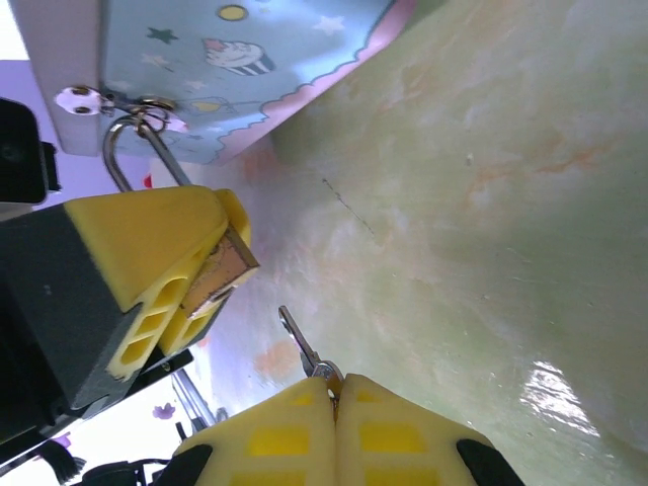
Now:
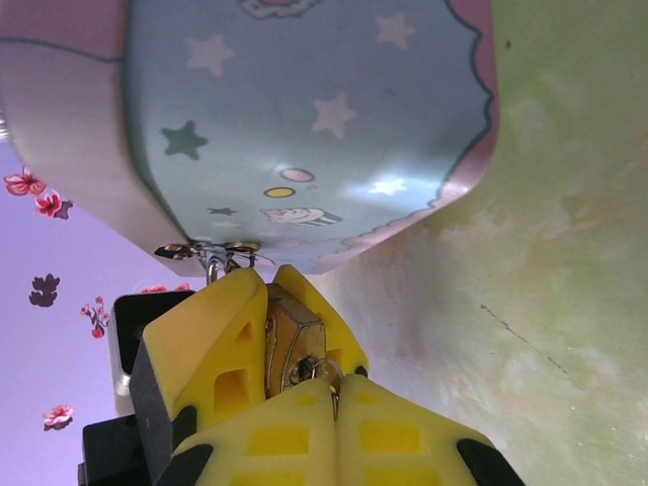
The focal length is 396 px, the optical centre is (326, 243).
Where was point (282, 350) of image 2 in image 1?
moved
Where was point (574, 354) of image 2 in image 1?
[381, 215]
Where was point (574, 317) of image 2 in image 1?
[388, 181]
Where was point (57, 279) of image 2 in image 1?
out of view
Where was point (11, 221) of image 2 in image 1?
out of view
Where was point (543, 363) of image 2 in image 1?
[358, 228]
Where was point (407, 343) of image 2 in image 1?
[255, 227]
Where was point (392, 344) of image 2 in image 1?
hidden
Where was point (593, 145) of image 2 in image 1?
[434, 18]
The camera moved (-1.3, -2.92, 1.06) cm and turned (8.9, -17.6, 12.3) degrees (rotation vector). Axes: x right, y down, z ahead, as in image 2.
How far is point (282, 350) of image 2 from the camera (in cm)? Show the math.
Same point in image 1: it moved, so can't triangulate
Depth by eye ≈ 9.8 cm
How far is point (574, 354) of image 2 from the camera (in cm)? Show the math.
Same point in image 1: (381, 215)
Lens distortion: small
With the camera's turn undone = (381, 215) rotated by (-8.9, 17.6, -12.3) degrees = (513, 251)
Disparity in y = 251 - 354 = -103 px
Pixels from centre = 251 - 243 = 8 px
Depth = (focal length * move down - pixels from centre * move ahead) / disparity = (396 * (-2.92) - 8 * 1.06) / (-103) = (-1156.32 - 8.48) / (-103) = -1164.8 / (-103) = 11.3 cm
